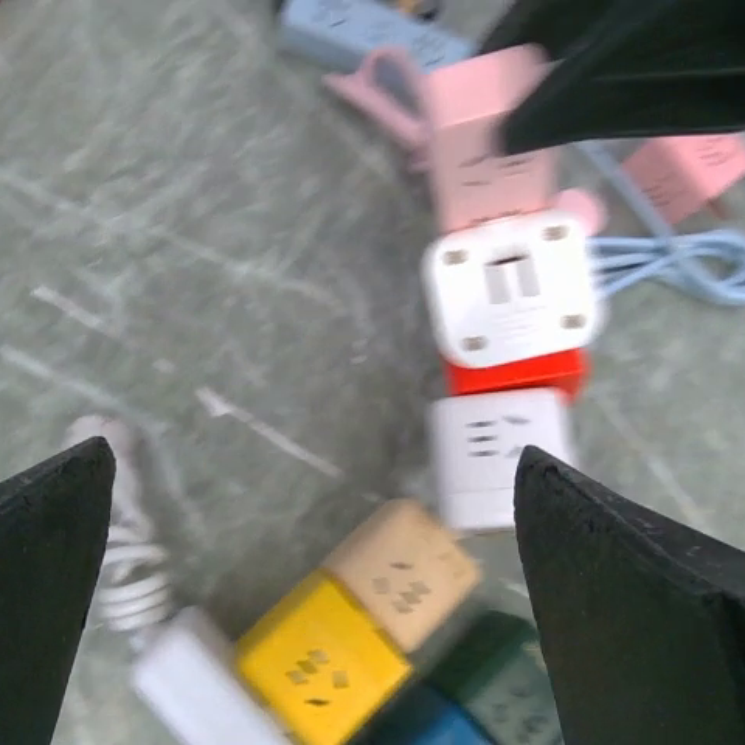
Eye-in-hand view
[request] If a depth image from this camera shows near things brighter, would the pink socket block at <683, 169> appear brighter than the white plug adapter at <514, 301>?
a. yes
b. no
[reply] b. no
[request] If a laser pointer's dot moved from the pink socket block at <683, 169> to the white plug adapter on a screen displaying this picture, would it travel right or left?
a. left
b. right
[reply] a. left
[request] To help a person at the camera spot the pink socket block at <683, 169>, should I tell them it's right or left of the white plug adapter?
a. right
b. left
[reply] a. right
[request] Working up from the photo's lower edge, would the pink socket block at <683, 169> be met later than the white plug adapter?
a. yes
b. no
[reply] a. yes
